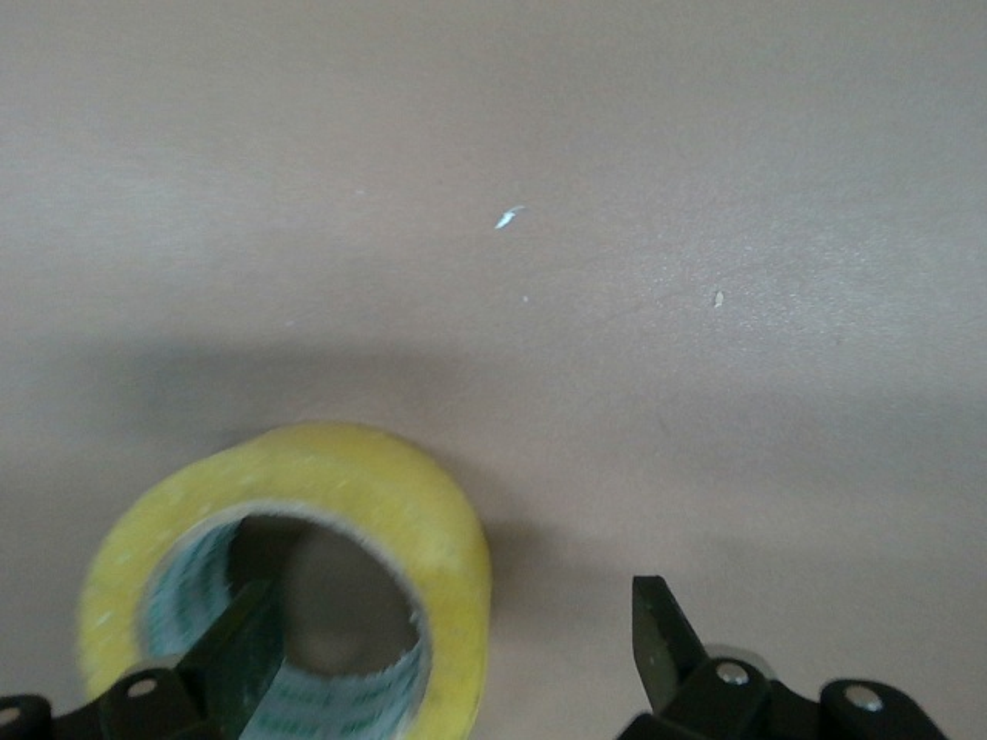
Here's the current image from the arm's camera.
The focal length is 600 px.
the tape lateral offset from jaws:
Left: 27 millimeters
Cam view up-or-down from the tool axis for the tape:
Up
